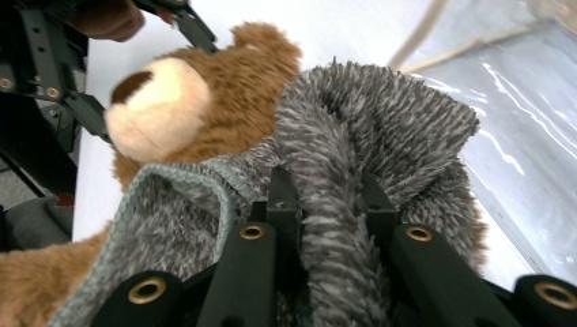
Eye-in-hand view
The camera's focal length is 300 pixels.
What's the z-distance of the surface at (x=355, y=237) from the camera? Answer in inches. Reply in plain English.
The surface at (x=355, y=237) appears at a camera distance of 2.9 inches.

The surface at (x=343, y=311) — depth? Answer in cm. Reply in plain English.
The distance between the lens and the surface at (x=343, y=311) is 6.4 centimetres.

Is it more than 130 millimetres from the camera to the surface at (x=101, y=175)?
Yes

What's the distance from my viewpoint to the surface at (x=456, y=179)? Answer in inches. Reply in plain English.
In camera coordinates, the surface at (x=456, y=179) has a depth of 4.3 inches.

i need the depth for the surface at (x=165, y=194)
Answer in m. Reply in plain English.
The range from the camera to the surface at (x=165, y=194) is 0.113 metres.

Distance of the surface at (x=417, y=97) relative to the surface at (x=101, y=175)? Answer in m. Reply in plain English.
The distance from the surface at (x=101, y=175) to the surface at (x=417, y=97) is 0.263 metres.

